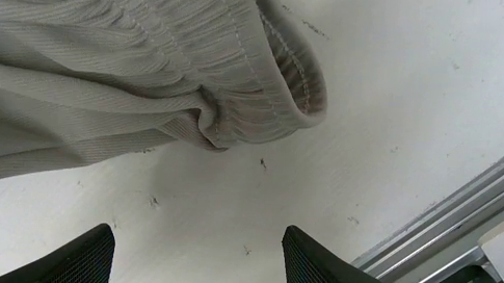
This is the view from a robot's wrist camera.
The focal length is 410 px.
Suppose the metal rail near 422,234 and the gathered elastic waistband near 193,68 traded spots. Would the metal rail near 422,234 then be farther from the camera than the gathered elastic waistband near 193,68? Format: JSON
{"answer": "no"}
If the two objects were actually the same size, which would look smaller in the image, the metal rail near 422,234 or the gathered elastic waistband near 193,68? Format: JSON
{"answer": "the metal rail"}
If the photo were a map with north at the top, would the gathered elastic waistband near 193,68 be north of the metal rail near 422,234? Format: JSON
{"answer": "yes"}
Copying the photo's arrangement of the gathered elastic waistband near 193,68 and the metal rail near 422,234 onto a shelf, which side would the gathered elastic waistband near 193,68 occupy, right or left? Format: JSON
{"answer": "left"}
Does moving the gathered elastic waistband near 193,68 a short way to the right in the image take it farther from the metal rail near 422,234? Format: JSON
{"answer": "no"}
